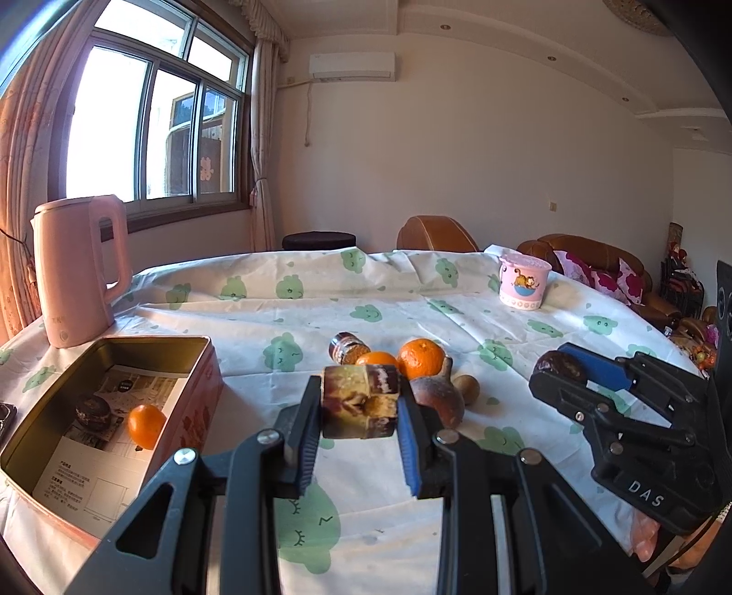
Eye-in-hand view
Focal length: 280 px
* **camera range to the spot at pixel <186, 119>:** 1.26 m
* **closer: the spot at pixel <388, 235> or the spot at pixel <124, 267>:** the spot at pixel <124, 267>
* **the spot at pixel <207, 238> camera depth:** 1.64 m
* **the spot at pixel <250, 128> depth value:** 1.86 m
* **depth at the spot at pixel <352, 261>:** 0.48 m
* **the spot at pixel <270, 525> camera depth:** 0.05 m
